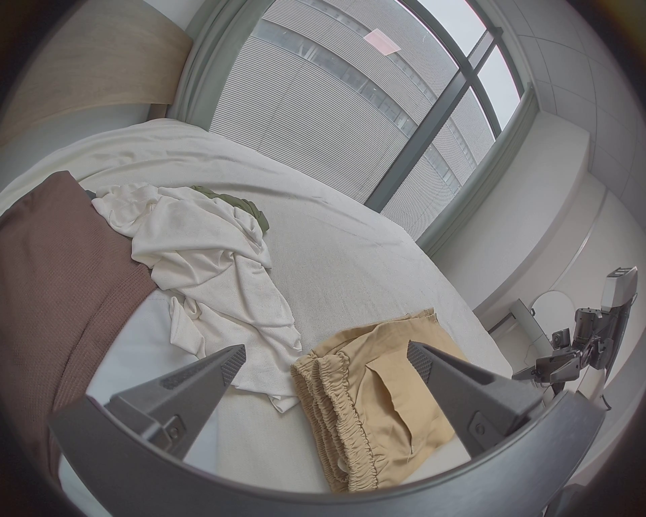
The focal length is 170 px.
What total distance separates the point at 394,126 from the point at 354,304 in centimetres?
140.1

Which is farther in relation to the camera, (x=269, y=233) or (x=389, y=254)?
(x=389, y=254)

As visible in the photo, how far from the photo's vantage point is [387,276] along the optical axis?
49.0cm

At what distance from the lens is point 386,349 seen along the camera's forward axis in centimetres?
22.9

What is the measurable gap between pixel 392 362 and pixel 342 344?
0.093m

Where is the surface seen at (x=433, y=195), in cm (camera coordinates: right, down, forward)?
(104.6, -60.2, 141.2)

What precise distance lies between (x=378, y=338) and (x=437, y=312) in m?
0.412

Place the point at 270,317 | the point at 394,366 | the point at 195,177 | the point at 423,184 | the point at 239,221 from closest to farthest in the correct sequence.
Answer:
the point at 270,317
the point at 394,366
the point at 239,221
the point at 195,177
the point at 423,184

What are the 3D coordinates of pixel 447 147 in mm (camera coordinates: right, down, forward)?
(1059, -945, 1117)

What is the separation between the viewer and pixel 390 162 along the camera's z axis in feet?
4.127

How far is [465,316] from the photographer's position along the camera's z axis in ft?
2.174

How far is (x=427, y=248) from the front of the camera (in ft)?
5.460

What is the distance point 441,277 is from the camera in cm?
95.4

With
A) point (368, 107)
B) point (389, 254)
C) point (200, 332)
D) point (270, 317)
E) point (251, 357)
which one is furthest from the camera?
point (368, 107)

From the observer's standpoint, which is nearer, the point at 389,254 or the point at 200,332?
the point at 200,332

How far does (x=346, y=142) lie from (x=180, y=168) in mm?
1089

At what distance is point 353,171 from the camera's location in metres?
1.230

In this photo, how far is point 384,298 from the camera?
0.390 meters

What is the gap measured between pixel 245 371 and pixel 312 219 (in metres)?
0.425

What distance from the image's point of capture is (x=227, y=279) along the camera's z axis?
168 mm

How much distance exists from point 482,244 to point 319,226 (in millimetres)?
1912

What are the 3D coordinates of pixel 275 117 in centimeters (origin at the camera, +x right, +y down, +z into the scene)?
(-28.8, -85.7, 85.4)
